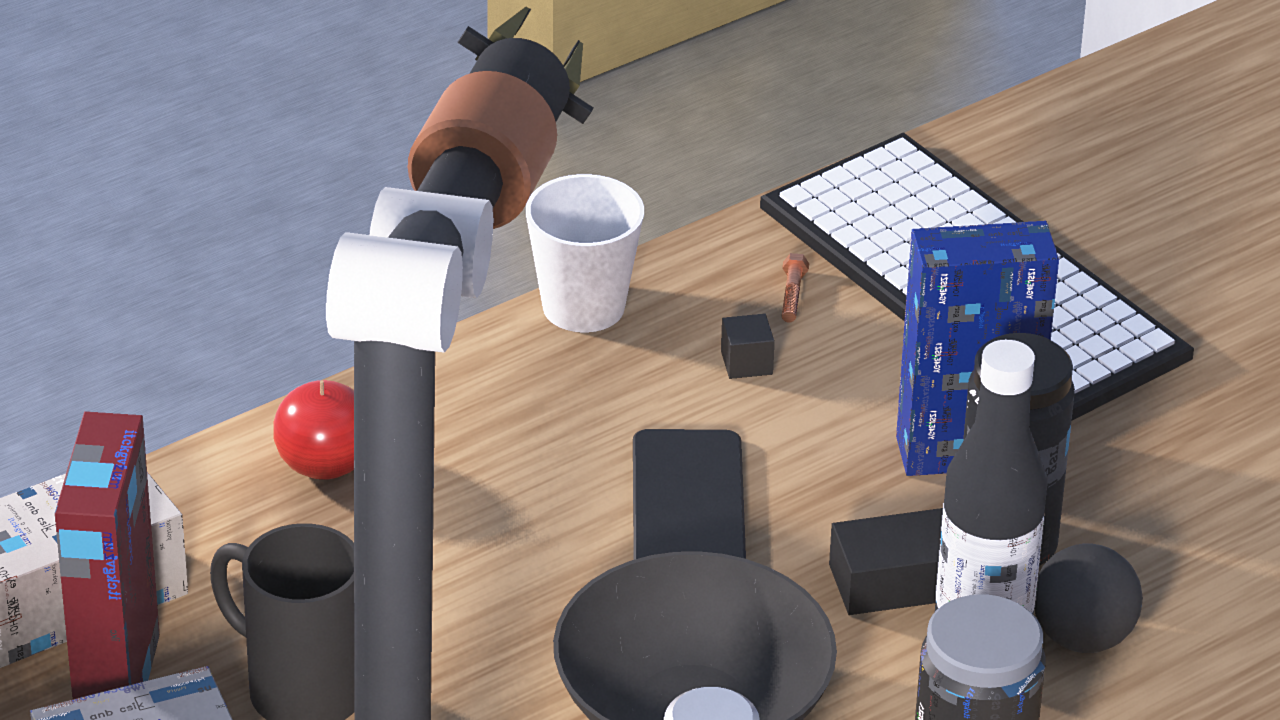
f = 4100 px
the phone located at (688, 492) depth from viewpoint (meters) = 2.61
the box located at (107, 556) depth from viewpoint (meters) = 2.35
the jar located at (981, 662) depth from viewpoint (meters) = 2.31
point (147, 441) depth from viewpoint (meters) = 3.85
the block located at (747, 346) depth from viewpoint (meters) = 2.70
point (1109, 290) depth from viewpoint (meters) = 2.77
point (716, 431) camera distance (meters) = 2.66
